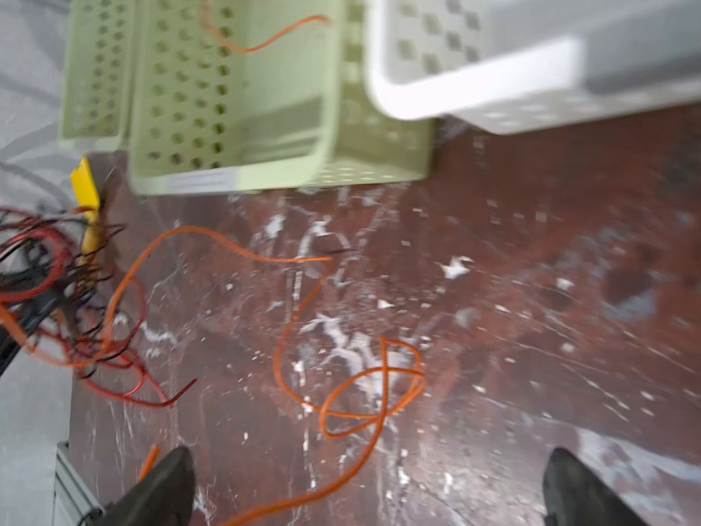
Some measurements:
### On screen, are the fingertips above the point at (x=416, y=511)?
Yes

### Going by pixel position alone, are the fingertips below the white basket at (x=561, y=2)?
Yes

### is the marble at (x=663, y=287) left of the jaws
No

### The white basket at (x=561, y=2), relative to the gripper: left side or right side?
right

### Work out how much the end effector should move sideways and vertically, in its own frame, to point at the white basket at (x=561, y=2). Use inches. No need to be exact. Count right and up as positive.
3, 4

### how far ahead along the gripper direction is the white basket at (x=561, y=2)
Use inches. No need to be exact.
5

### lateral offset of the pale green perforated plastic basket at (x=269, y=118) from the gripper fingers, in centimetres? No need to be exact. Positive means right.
-7

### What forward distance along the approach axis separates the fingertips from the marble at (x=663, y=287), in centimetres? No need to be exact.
6

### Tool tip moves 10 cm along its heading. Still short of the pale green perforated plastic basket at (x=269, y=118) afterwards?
Yes

